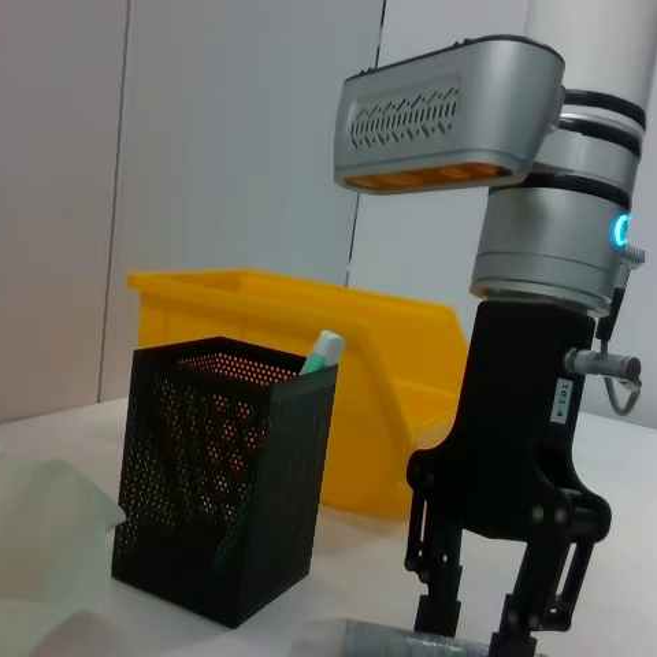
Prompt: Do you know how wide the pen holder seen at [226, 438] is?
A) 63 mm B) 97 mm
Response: B) 97 mm

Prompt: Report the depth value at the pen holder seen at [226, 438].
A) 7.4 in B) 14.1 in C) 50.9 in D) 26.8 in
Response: B) 14.1 in

